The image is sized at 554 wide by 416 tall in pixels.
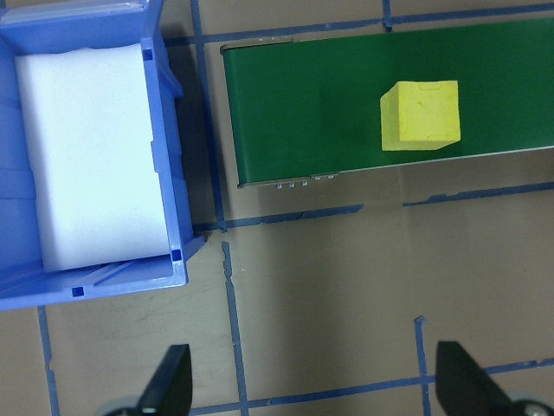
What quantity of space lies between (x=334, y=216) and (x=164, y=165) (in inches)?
9.24

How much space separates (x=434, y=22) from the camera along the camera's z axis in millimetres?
515

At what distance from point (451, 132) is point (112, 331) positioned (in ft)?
1.543

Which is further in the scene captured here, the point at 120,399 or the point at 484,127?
the point at 120,399

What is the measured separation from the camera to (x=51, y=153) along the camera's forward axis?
1.590 ft

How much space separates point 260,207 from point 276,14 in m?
0.246

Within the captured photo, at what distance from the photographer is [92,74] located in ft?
1.585

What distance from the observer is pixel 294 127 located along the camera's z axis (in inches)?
17.64

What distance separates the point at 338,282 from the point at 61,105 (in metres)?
0.410

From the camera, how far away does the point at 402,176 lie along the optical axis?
1.721 feet

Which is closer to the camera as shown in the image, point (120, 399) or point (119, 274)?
point (119, 274)

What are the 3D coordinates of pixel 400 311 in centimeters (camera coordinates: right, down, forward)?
(15.9, 13.7, 53.2)

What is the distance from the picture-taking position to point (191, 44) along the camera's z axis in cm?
50.7

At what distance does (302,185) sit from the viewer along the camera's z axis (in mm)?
521

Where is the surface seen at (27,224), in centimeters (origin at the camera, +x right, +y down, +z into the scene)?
(-29.8, 1.9, 47.0)

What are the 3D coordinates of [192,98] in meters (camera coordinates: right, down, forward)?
(-0.112, -0.140, 0.512)

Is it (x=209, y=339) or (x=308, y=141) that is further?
(x=209, y=339)

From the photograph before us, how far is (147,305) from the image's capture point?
522 millimetres

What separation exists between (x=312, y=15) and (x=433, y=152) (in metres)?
0.233

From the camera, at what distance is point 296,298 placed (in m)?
0.528

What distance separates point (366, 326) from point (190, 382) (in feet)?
1.399
